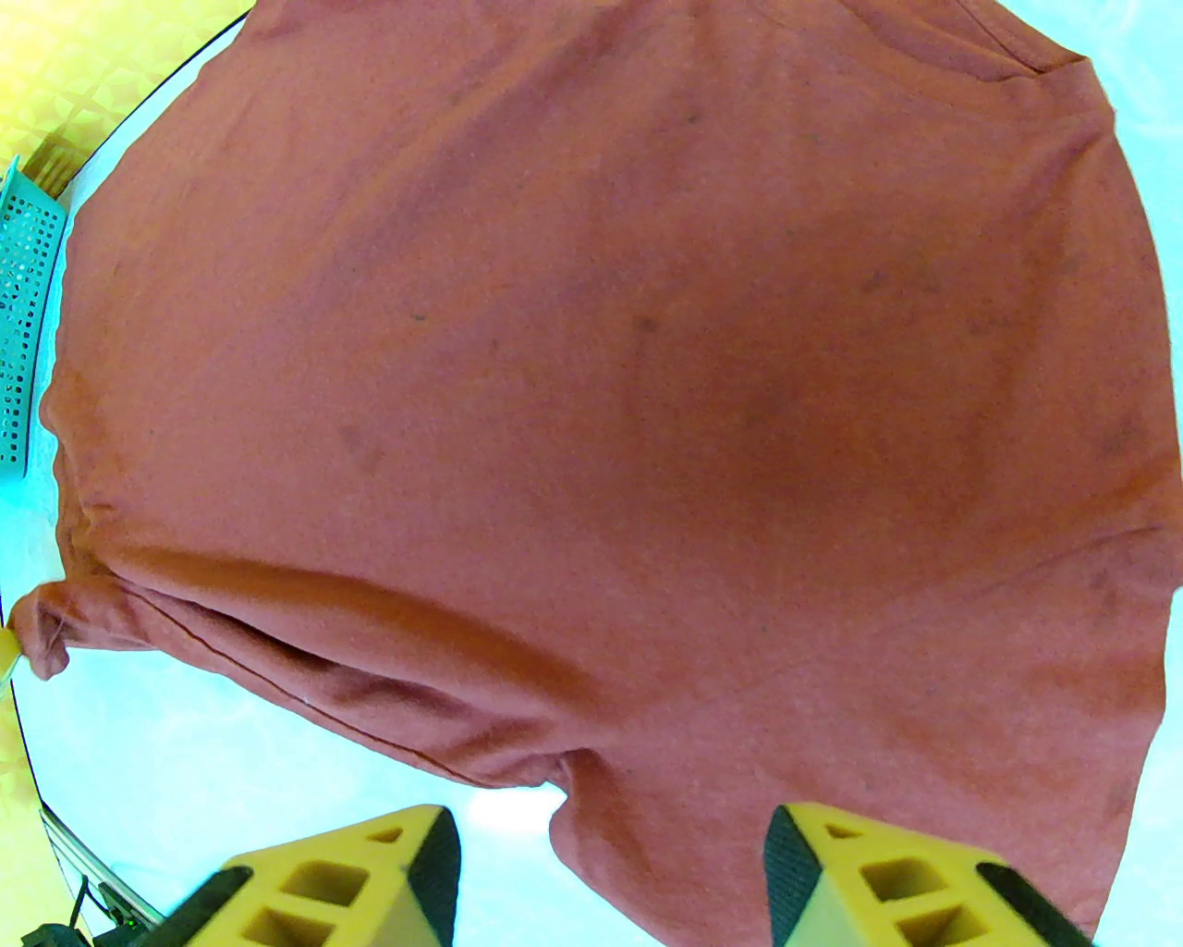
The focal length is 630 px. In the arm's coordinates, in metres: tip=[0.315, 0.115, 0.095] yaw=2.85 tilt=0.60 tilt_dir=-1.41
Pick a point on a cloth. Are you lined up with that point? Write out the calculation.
Cloth: pixel (663, 409)
Going straight down, the gripper lands at: (694, 683)
Offset right in the picture: about -0.008 m
Offset up in the picture: about 0.082 m
Picture right, in the arm's axes = (cos(yaw), sin(yaw)) = (cos(2.85), sin(2.85)) = (-0.958, 0.287)
Picture up, in the arm's axes = (-sin(yaw), cos(yaw)) = (-0.287, -0.958)
Move = offset right * picture right + offset up * picture up = -0.008 * (-0.958, 0.287) + 0.082 * (-0.287, -0.958) = (-0.016, -0.081) m
New position = tip + move = (0.315, 0.115) + (-0.016, -0.081) = (0.299, 0.034) m
Distance to move = sqrt((-0.016)^2 + (-0.081)^2) = 0.083 m
Lined up (within 0.02 m)? 0.083 >= 0.02, so no
